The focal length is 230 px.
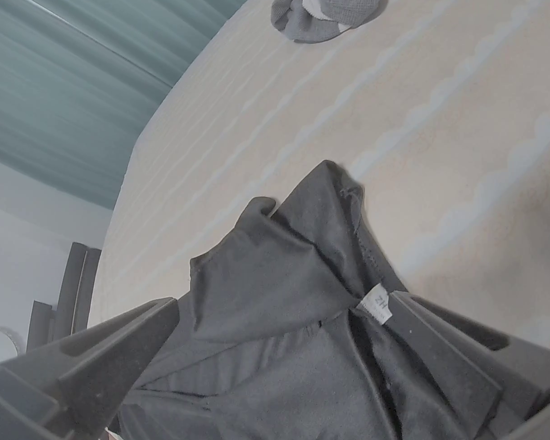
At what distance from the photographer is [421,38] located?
0.153 m

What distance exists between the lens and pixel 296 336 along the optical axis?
6.20 inches

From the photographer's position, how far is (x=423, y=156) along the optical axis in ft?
0.455

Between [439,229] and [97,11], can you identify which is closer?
[439,229]

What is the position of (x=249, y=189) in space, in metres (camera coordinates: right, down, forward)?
(-0.029, -0.034, 0.264)

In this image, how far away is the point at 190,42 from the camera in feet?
3.721

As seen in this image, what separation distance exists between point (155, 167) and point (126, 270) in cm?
30.8

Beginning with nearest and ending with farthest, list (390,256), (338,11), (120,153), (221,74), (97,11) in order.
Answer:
(390,256)
(338,11)
(221,74)
(97,11)
(120,153)

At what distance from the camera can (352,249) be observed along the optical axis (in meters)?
0.149

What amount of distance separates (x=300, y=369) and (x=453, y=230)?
0.128 m

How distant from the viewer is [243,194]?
270 millimetres

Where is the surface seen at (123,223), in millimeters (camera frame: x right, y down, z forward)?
(-515, 24, 718)

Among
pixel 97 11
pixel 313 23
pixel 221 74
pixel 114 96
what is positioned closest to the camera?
pixel 313 23

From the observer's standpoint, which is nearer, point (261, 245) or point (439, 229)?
point (439, 229)

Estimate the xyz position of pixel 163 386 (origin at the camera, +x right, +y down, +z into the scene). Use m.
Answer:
(-0.143, 0.222, 0.260)

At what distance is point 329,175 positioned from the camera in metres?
0.168

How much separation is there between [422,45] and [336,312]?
0.232 metres

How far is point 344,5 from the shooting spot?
0.195 meters

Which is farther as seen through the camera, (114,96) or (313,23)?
(114,96)

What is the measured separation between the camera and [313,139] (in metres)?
0.217

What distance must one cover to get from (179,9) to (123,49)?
439 mm

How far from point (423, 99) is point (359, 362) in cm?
18.7

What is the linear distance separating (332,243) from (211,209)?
0.655 feet
